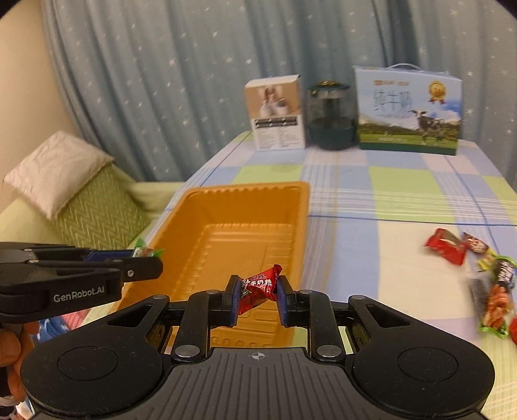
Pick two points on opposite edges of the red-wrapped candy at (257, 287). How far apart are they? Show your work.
Real size ≈ 1.7 cm
Edges: (253, 275), (264, 302)
Size in pixels = √((264 - 253)² + (302 - 275)²) = 29 px
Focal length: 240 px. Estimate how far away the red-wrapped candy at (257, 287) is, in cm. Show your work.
Depth = focal length × real size / size in pixels = 240 × 1.7 / 29 = 14.1 cm
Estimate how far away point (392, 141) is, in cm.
50.5
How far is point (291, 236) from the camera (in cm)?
37.2
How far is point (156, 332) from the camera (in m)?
0.071
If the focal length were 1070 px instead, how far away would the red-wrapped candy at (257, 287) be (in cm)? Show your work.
Depth = focal length × real size / size in pixels = 1070 × 1.7 / 29 = 62.7 cm
